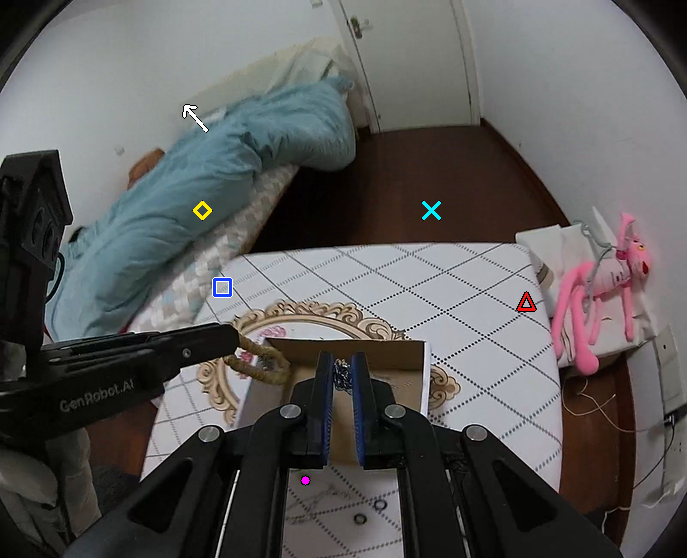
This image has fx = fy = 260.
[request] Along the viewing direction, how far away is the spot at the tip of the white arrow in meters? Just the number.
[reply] 1.672
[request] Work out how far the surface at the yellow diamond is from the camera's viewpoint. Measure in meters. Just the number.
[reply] 0.513
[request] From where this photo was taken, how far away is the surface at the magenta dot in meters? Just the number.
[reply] 0.236
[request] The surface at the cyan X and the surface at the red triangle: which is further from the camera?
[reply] surface at the cyan X
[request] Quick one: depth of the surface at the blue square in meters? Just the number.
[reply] 0.474
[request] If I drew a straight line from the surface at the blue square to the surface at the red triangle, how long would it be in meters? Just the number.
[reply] 0.508
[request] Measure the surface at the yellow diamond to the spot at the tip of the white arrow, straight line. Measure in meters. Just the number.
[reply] 2.226
